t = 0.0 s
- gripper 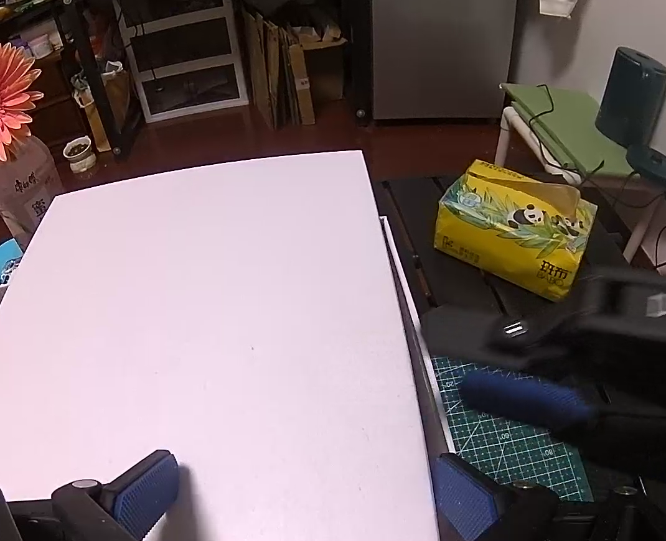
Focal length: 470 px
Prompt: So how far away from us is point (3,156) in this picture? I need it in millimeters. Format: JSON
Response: {"value_mm": 260}

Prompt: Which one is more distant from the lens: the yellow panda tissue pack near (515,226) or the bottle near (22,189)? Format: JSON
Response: {"value": "yellow panda tissue pack"}

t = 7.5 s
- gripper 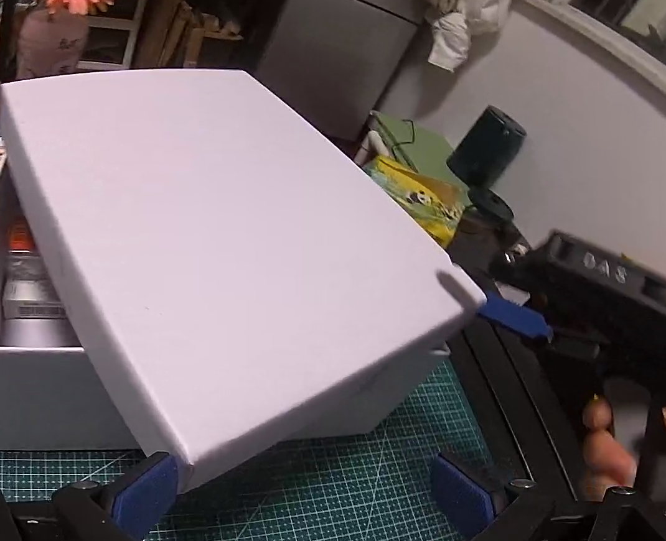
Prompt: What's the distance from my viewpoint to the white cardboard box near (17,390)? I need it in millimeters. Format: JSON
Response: {"value_mm": 184}

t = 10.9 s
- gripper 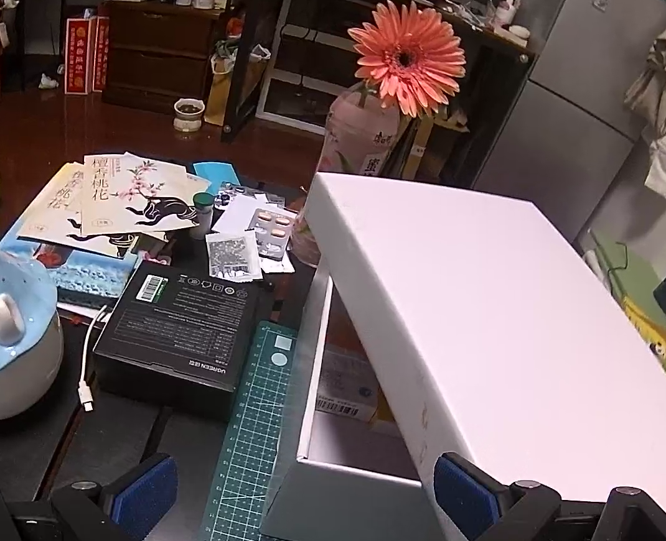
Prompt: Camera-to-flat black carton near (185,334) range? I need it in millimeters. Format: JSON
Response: {"value_mm": 307}

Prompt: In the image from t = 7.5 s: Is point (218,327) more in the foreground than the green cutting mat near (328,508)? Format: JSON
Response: {"value": true}

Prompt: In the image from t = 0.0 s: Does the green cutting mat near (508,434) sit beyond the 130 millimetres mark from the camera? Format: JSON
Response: {"value": true}

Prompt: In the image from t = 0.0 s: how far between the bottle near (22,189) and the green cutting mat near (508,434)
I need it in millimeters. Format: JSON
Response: {"value_mm": 416}

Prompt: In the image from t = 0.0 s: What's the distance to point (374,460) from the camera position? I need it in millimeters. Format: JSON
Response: {"value_mm": 147}

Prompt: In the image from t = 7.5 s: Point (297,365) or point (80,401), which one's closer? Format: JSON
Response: {"value": "point (297,365)"}

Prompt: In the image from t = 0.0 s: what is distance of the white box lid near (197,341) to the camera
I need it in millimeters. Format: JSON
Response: {"value_mm": 186}

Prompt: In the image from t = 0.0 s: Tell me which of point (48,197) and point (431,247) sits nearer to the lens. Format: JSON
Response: {"value": "point (48,197)"}

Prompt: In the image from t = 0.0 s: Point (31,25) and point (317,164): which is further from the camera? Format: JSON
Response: {"value": "point (31,25)"}

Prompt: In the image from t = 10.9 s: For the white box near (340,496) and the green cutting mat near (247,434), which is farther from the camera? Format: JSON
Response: {"value": "green cutting mat"}

